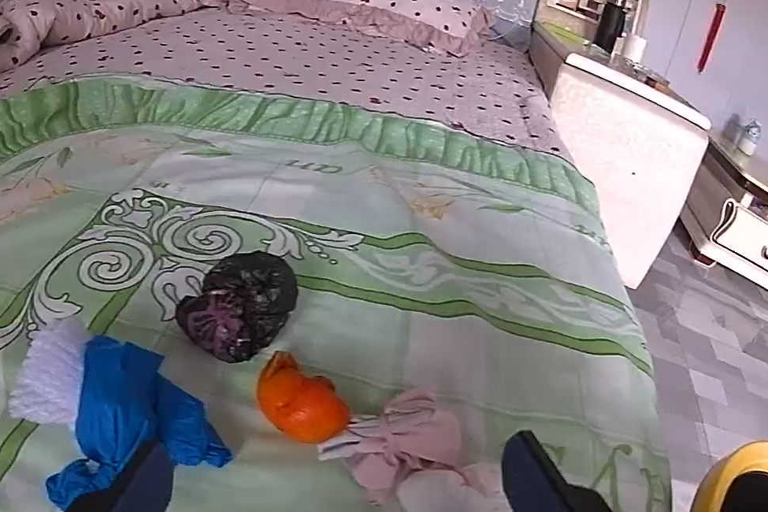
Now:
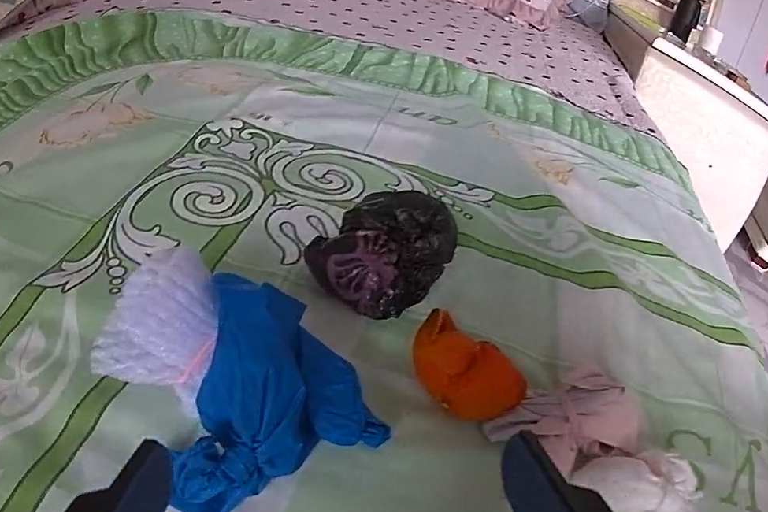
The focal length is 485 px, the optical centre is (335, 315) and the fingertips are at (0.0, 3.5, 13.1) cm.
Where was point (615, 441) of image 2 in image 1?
[434, 456]
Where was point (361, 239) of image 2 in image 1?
[213, 297]
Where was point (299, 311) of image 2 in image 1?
[157, 362]
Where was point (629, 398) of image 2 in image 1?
[447, 417]
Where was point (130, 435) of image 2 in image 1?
[41, 462]
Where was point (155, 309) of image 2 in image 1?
[47, 367]
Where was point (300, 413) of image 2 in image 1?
[153, 440]
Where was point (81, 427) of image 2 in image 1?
[7, 458]
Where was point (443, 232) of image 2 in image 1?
[280, 286]
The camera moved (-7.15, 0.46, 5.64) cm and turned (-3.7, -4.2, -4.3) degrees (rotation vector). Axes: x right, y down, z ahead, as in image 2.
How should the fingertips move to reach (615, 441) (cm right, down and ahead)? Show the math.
Match in image 1: (434, 456)
Lens distortion: too large to triangulate
Depth ~ 21.1 cm
Right of the camera ~ 14.2 cm
Down from the camera ~ 6.4 cm
Offset = (right, down, depth) - fingertips = (14.2, 6.4, 21.1) - (0.0, 3.5, 13.1) = (14.2, 2.9, 8.0) cm
Would the fingertips close on that exact spot? no
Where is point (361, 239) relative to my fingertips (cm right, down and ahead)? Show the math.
Match in image 1: (213, 297)
Lens distortion: small
Without the rotation = (213, 297) rotated by (3.7, 4.2, 4.3) degrees = (252, 258)
Disparity in x = 252 - 361 = -109 px
Pixels from centre = 252 - 335 = -83 px
Depth = (focal length * move right - pixels from centre * move ahead) / disparity = (485 * (-7.15) - (-83) * 5.64) / (-109) = (-3467.75 - (-468.12)) / (-109) = -2999.63 / (-109) = 27.5 cm
Right of the camera = (x - centre x) * depth / focal length = (361 - 335) * 27.5 / 485 = 1.5 cm
Down from the camera = (y - centre y) * depth / focal length = (239 - 315) * 27.5 / 485 = -4.3 cm
Offset = (right, down, depth) - fingertips = (1.5, -4.3, 27.5) - (0.0, 3.5, 13.1) = (1.5, -7.8, 14.4) cm
Would the fingertips close on that exact spot? no
